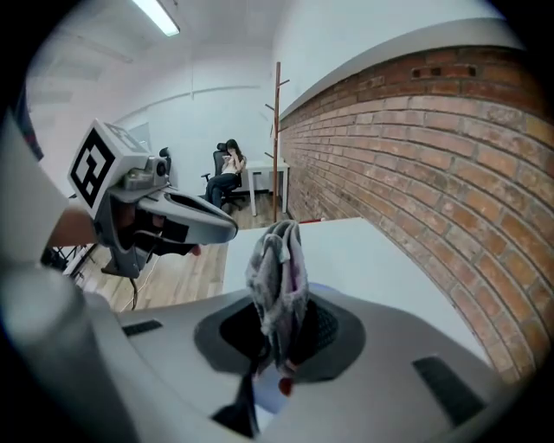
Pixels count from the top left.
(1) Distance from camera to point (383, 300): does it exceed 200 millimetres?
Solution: yes
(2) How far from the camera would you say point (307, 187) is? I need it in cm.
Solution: 124.6
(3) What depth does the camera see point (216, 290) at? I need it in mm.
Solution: 998
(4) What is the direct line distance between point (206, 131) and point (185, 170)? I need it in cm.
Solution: 88.0
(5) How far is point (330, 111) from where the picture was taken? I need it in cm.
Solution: 69.9
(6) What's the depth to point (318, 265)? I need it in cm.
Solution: 36.1
